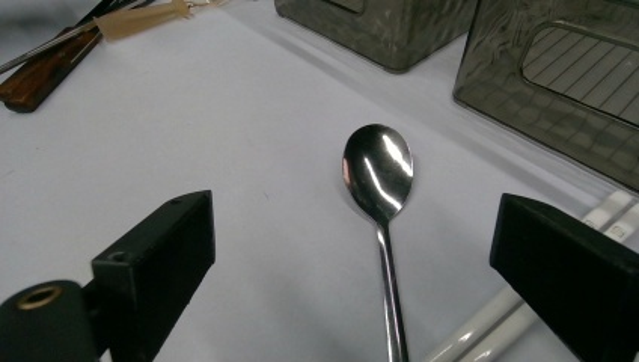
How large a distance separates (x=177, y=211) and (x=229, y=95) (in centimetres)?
16.7

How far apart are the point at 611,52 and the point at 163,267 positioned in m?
0.255

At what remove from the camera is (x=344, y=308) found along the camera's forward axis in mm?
133

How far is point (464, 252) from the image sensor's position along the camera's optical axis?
144 mm

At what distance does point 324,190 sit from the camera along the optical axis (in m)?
0.171

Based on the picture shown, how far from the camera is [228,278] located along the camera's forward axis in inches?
5.69

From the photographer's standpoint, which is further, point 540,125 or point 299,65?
point 299,65

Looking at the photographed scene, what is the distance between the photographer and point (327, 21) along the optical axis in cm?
25.1

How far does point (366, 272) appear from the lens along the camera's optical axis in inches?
5.57

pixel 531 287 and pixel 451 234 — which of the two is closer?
pixel 531 287

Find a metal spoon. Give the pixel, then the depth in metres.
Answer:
(380, 177), 0.162 metres

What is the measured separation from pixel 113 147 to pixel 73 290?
0.576ft

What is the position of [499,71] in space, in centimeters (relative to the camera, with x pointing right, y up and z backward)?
(9.7, 5.9, -17.5)

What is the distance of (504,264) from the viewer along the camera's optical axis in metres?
0.090

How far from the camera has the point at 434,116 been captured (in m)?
0.200

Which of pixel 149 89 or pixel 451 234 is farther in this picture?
pixel 149 89

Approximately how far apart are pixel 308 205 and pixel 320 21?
16.7 centimetres

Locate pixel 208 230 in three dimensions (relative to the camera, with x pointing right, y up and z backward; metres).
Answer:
(-0.029, -0.013, -0.087)
